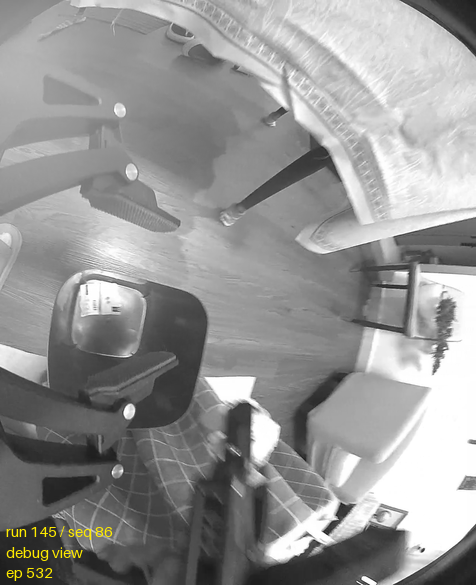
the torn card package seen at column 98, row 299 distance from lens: 0.467 m
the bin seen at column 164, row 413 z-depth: 0.323 m
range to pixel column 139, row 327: 0.541 m
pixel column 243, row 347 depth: 0.765 m
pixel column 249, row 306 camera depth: 0.766 m
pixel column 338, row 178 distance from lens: 1.144 m
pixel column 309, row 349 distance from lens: 1.026 m
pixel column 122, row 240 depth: 0.505 m
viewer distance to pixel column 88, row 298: 0.451 m
